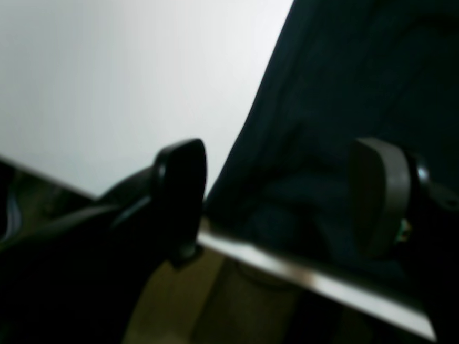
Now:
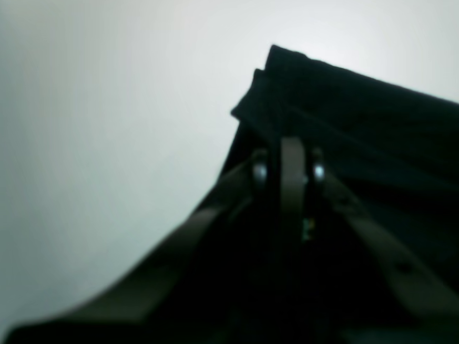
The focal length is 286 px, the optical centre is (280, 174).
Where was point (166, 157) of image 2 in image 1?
[217, 8]
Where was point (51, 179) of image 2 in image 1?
[120, 19]
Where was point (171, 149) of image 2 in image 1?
[222, 1]
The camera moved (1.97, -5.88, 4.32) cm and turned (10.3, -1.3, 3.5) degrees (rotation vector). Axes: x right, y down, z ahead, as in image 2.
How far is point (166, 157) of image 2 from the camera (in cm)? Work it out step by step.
In image 1: (217, 8)
Lens distortion: small
Corrected for the turn = (217, 8) rotated by (-10.3, 1.3, -3.5) degrees = (221, 75)
Parallax in y = 75 − 157 = -82 px
Pixels from centre = 75 − 174 = -99 px
Depth = (focal length × move down − pixels from centre × move ahead) ÷ parallax = (286 × (-5.88) − (-99) × 4.32) ÷ (-82) = (-1681.68 − (-427.68)) ÷ (-82) = -1254 ÷ (-82) = 15.3 cm
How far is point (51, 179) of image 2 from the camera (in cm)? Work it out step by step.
In image 1: (120, 19)
Lens distortion: small
Corrected for the turn = (120, 19) rotated by (-10.3, 1.3, -3.5) degrees = (133, 90)
Parallax in y = 90 − 179 = -89 px
Pixels from centre = 90 − 174 = -84 px
Depth = (focal length × move down − pixels from centre × move ahead) ÷ parallax = (286 × (-5.88) − (-84) × 4.32) ÷ (-89) = (-1681.68 − (-362.88)) ÷ (-89) = -1318.8 ÷ (-89) = 14.8 cm
